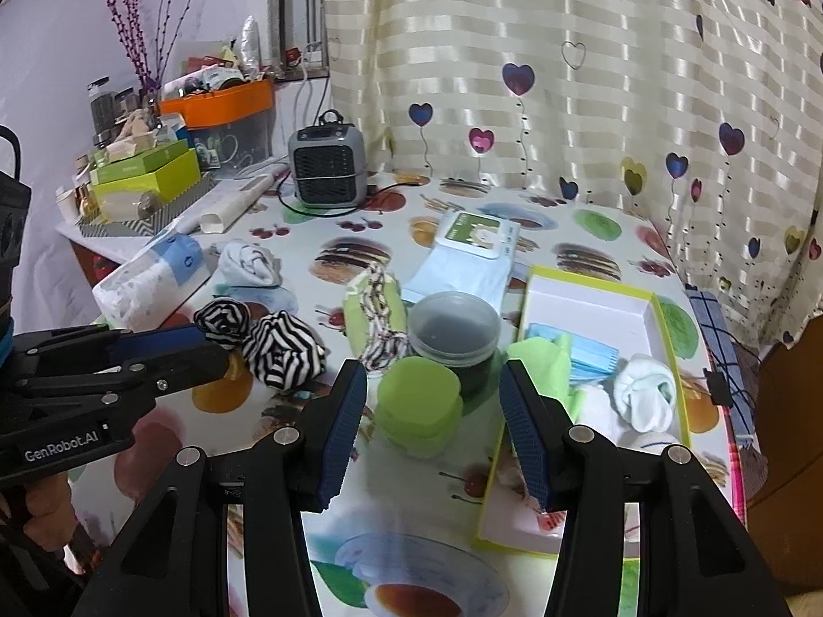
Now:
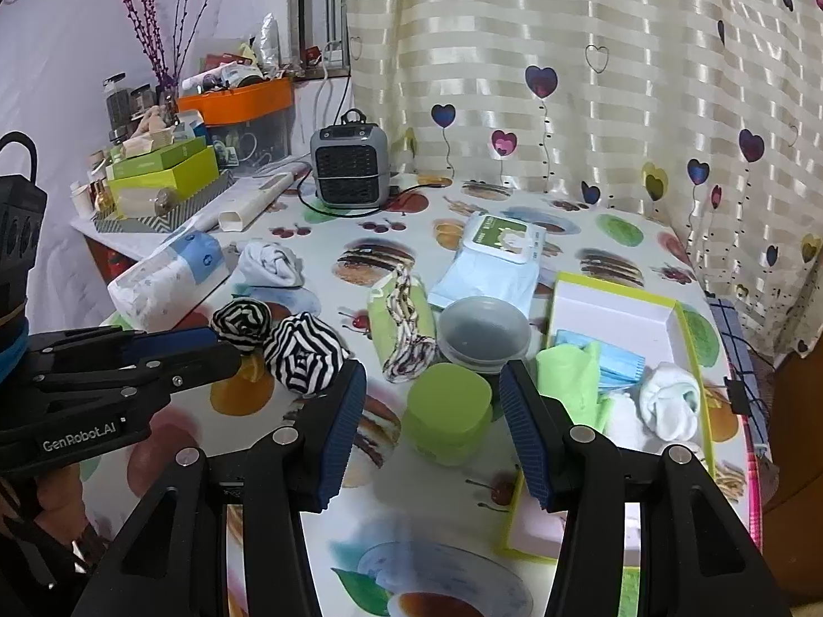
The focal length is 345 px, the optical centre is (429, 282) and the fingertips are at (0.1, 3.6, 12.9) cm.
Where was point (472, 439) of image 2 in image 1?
[443, 431]
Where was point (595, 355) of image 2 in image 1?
[566, 347]
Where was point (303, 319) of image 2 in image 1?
[280, 317]
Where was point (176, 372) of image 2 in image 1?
[161, 375]
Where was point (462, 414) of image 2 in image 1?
[432, 406]
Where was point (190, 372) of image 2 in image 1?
[176, 374]
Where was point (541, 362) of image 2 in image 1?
[511, 355]
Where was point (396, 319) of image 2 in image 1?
[368, 315]
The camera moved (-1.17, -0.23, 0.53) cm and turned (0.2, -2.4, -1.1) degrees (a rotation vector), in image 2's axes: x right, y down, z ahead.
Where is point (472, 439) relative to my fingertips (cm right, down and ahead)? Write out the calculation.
Match in image 1: (443, 431)
Lens distortion: too large to triangulate
Depth by eye ≈ 19.5 cm
Right of the camera ≈ 2.7 cm
Down from the camera ≈ 9.7 cm
From the fingertips = (right, down, depth) − fingertips = (2.7, 9.7, 19.5) − (0.1, 3.6, 12.9) = (2.6, 6.1, 6.6) cm
If I closed now, would that point be between the fingertips? no
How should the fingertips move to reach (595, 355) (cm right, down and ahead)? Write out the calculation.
Match in image 1: (566, 347)
Lens distortion: too large to triangulate
Depth by eye ≈ 22.4 cm
Right of the camera ≈ 12.0 cm
Down from the camera ≈ 5.3 cm
From the fingertips = (right, down, depth) − fingertips = (12.0, 5.3, 22.4) − (0.1, 3.6, 12.9) = (11.9, 1.7, 9.5) cm
If I closed now, would that point be between the fingertips? no
